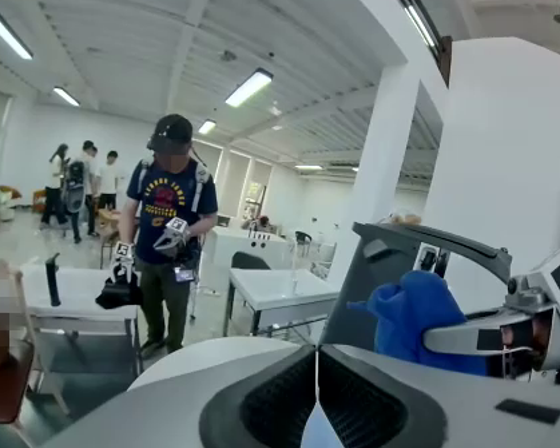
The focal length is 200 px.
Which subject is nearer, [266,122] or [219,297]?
[219,297]

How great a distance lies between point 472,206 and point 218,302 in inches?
113.72

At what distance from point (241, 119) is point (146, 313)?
4099 mm

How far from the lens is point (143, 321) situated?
5.343ft

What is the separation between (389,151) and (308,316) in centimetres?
126.6

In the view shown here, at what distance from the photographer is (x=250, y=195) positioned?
5489 mm

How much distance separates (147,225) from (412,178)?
4775 mm

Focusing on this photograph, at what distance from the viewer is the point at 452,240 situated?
0.56 meters

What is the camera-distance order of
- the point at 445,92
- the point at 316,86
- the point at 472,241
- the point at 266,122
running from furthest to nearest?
the point at 266,122 > the point at 316,86 > the point at 445,92 > the point at 472,241

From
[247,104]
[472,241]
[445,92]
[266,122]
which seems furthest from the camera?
[266,122]

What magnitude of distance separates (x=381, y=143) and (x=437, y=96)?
111.0 centimetres

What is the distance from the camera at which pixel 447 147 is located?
5.403ft

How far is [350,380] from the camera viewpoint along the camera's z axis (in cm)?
6.7

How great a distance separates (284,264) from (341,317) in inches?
125.70

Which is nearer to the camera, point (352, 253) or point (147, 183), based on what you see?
point (147, 183)

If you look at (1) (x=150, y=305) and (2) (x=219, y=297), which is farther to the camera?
(2) (x=219, y=297)

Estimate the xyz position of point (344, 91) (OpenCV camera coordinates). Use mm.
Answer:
(752, -1705, 2271)

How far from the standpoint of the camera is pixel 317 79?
7.239ft

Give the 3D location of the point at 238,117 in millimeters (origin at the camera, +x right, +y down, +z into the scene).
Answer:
(-915, -2264, 4120)

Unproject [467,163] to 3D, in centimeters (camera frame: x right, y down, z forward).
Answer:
(179.8, -65.6, 146.1)

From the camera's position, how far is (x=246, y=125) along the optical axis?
4.49 metres

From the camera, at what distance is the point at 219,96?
330.6cm

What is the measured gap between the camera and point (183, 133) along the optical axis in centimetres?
91.0
